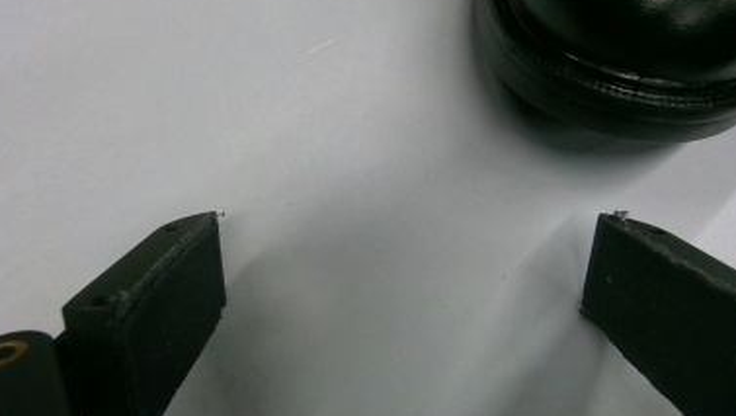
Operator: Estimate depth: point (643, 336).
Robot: 75 millimetres
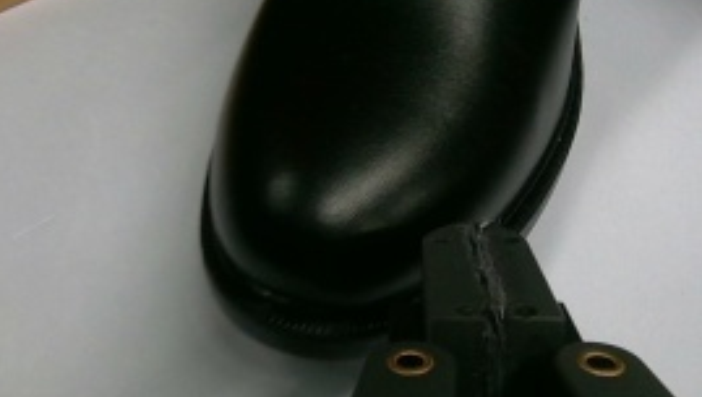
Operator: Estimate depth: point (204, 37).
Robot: 215 millimetres
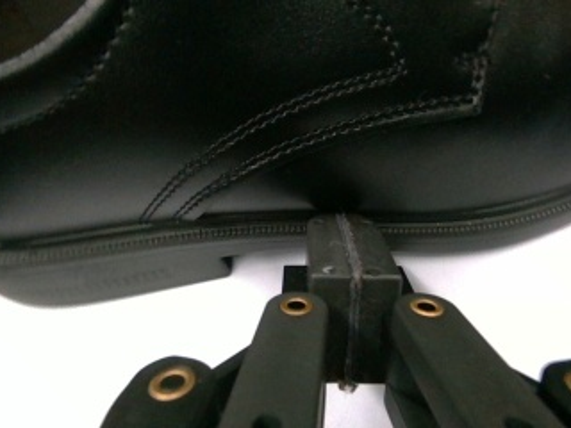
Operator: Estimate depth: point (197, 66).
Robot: 85 millimetres
